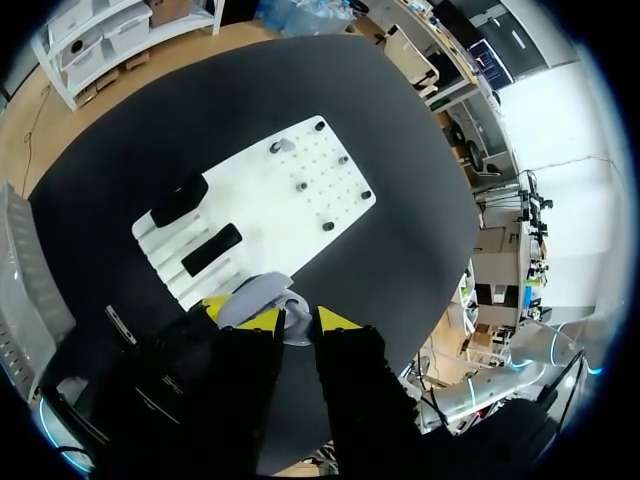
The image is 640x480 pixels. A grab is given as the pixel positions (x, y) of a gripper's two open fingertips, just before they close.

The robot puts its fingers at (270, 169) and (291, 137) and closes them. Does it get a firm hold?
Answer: Yes

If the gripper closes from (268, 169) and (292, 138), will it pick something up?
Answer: Yes

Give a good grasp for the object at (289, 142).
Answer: [[264, 164], [295, 140]]

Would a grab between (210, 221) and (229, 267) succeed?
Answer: Yes

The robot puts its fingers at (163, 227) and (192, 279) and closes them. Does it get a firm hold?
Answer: No

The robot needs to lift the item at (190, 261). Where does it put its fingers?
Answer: [[199, 233], [223, 266]]

